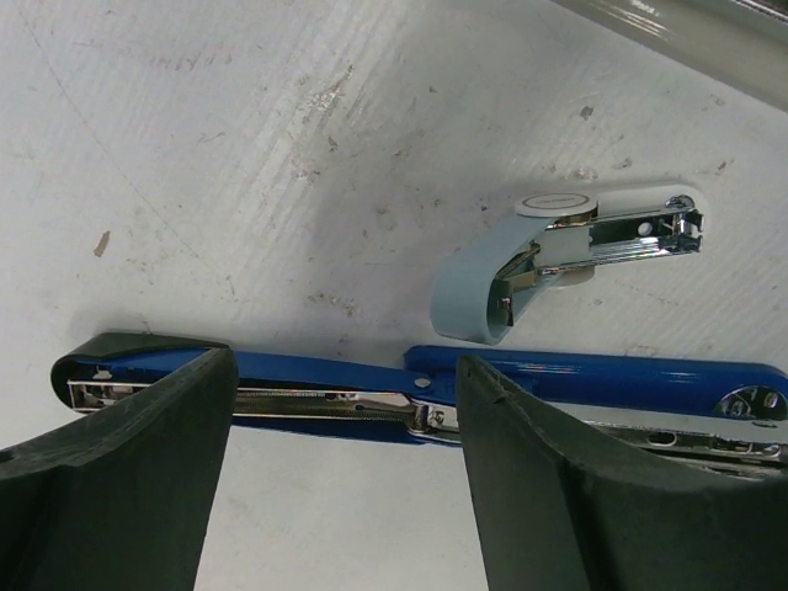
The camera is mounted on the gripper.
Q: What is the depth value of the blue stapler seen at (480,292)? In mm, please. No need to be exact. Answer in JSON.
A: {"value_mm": 132}
